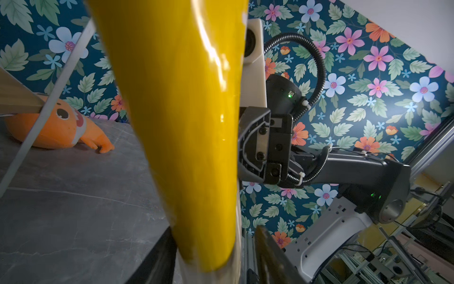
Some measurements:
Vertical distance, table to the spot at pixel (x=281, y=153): 31 centimetres
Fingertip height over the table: 24 centimetres
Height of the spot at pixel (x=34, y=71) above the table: 8 centimetres
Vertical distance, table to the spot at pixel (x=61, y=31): 20 centimetres
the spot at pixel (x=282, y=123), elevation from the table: 33 centimetres
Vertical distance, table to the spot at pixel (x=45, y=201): 0 centimetres
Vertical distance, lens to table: 30 centimetres
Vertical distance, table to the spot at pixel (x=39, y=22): 19 centimetres
